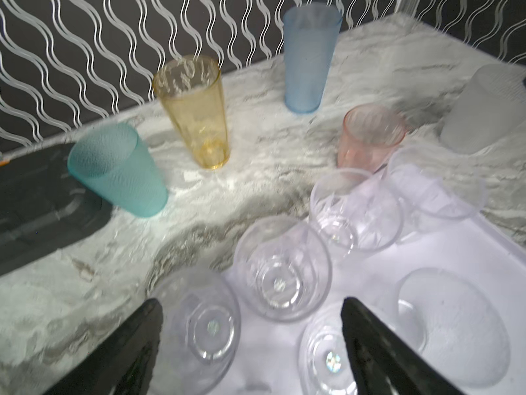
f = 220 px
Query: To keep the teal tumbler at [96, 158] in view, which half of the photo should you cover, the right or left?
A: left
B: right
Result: B: right
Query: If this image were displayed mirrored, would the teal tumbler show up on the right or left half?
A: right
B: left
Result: A: right
